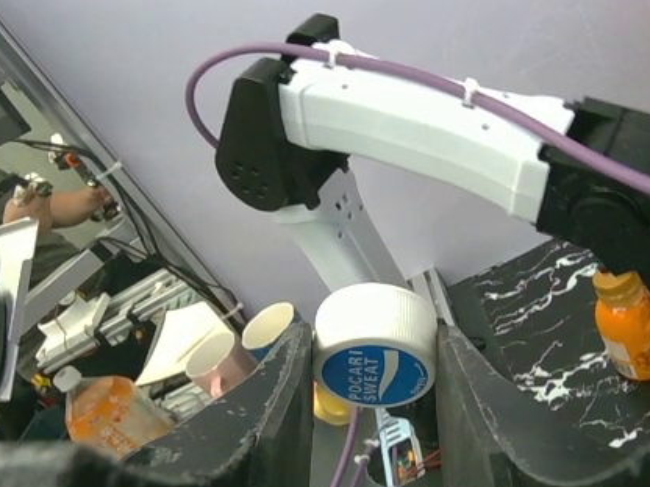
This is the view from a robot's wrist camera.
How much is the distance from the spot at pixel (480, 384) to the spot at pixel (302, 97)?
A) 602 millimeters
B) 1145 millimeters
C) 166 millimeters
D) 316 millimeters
D)

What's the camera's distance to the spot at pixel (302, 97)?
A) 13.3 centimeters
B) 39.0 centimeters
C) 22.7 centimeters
B)

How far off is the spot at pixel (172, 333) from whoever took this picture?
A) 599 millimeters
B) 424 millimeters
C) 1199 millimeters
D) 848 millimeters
C)

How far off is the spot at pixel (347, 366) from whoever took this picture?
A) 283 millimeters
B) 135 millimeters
B)

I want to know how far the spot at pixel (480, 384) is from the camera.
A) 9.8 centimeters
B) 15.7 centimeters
A)

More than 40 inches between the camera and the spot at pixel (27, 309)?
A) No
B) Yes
A)

